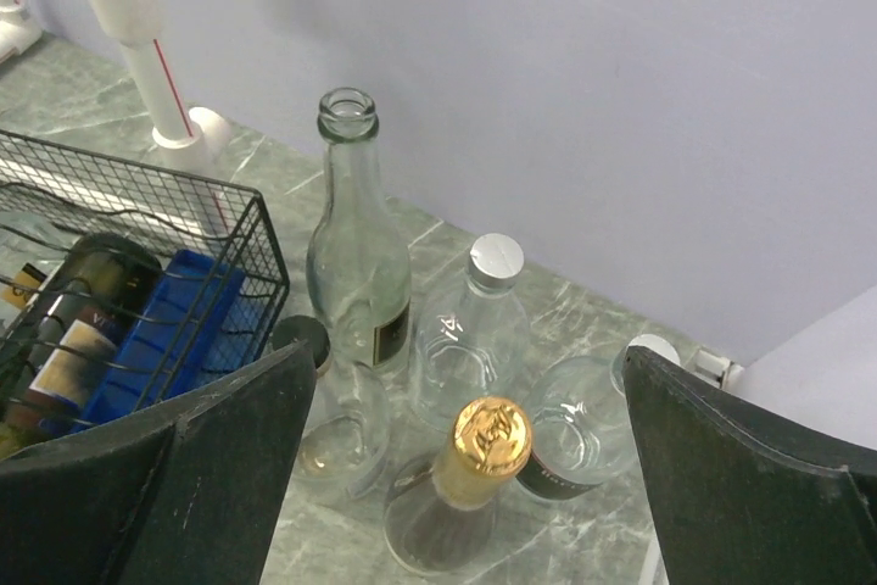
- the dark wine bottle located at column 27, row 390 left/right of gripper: left
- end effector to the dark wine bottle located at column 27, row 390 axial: 0.108 m
